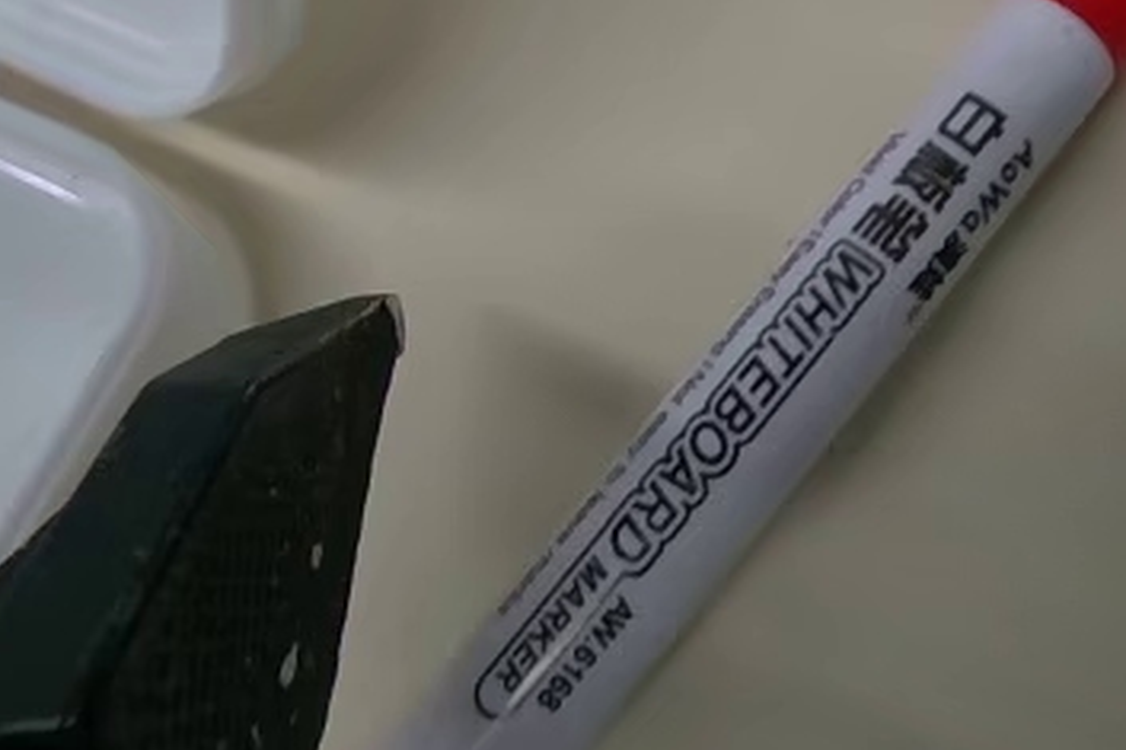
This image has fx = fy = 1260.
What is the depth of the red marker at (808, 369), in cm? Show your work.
Actual span ~ 1.4 cm
Endpoints: (740, 313), (856, 408)
Apparent span = sqrt((856 - 740)**2 + (408 - 313)**2) = 150 px
Distance from the camera = focal length * actual span / apparent span = 1260 * 1.4 / 150 = 11.8 cm
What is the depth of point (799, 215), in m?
0.131
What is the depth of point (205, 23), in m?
0.126
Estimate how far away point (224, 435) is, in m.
0.071
